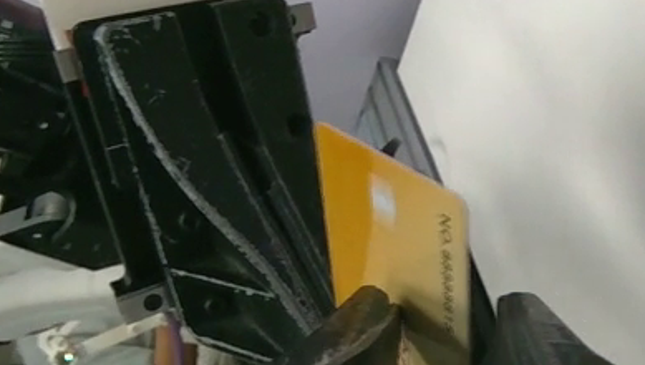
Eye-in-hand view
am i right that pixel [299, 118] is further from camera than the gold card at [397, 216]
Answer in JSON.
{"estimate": true}
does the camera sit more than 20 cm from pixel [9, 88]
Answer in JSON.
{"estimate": true}
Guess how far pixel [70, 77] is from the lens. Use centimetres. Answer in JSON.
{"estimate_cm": 23.0}
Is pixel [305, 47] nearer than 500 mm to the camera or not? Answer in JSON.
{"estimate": false}
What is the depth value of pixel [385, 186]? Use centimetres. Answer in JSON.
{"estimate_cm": 14.1}
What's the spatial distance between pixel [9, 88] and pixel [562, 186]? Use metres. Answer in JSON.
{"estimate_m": 0.249}
